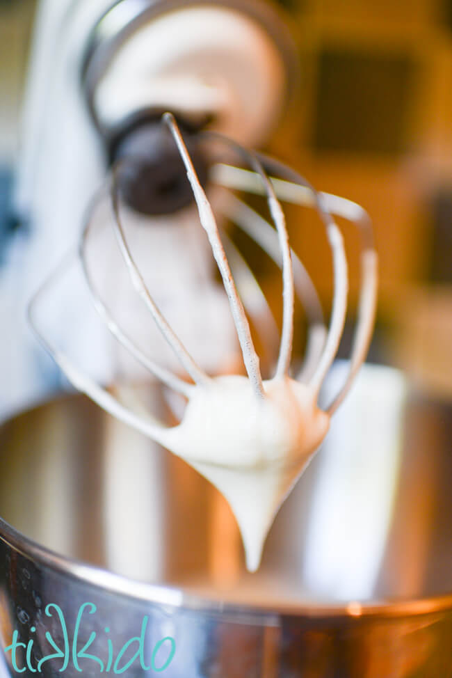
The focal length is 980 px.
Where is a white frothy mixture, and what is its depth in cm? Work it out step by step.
Position in the image: (249, 446)
Edges: (247, 378), (254, 570)
Size in the image = sqrt((254 - 247)^2 + (570 - 378)^2) = 192 px
True size: about 6.0 cm
Depth = focal length * true size / size in the image = 980 * 6.0 / 192 = 30.6 cm
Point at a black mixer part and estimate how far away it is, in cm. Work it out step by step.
Position in the image: (155, 164)
Edges: (134, 115), (174, 211)
Size in the image = sqrt((174 - 134)^2 + (211 - 115)^2) = 104 px
True size: about 4.0 cm
Depth = focal length * true size / size in the image = 980 * 4.0 / 104 = 37.7 cm
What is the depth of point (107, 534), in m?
0.441
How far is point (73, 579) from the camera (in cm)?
25.8
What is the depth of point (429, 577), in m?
0.435
